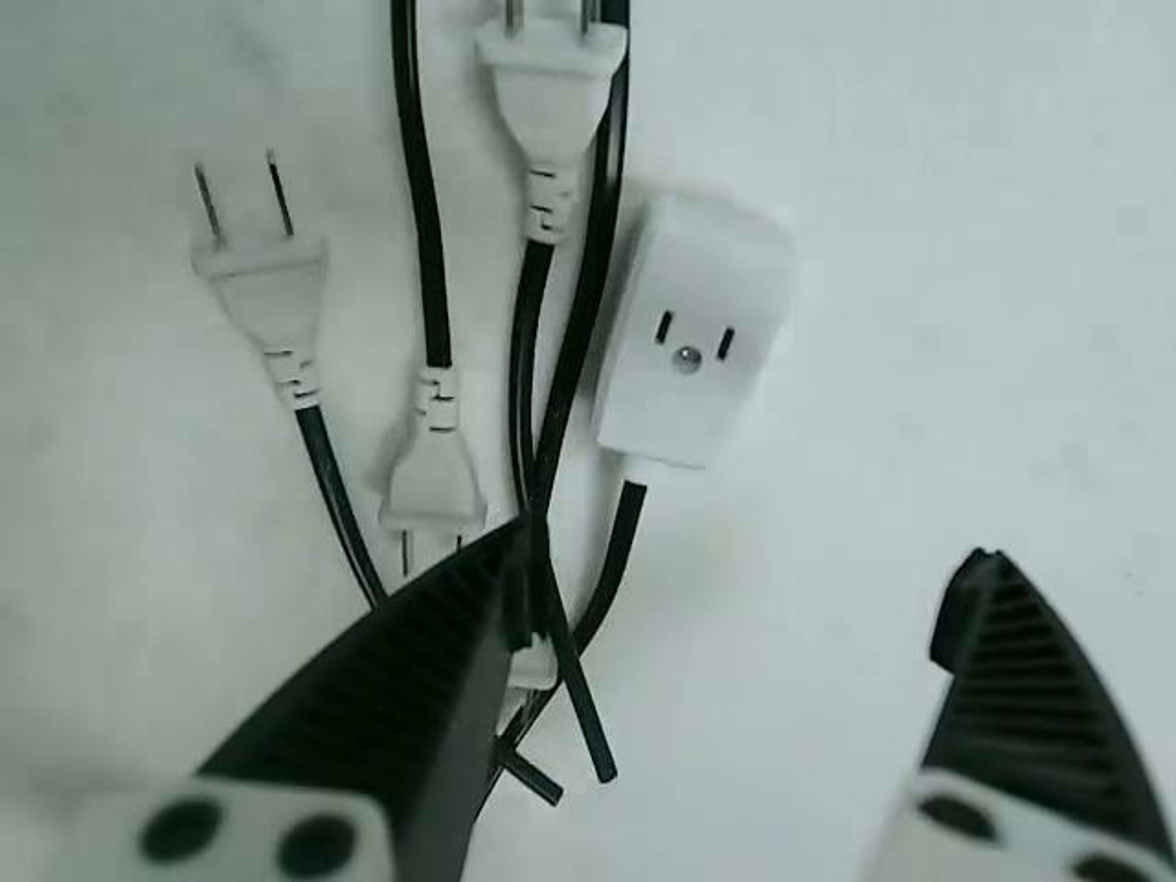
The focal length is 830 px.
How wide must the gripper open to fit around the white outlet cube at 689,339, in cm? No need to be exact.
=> That'd be about 3 centimetres.
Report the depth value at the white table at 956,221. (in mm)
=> The depth is 165 millimetres.
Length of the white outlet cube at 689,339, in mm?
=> I'd say 55 millimetres.
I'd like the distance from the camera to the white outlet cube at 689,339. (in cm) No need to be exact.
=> Estimated at 16 centimetres.
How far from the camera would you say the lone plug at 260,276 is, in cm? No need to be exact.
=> The lone plug at 260,276 sits about 18 centimetres away.
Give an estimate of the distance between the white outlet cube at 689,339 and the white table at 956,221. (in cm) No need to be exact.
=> Around 6 centimetres, point to point.
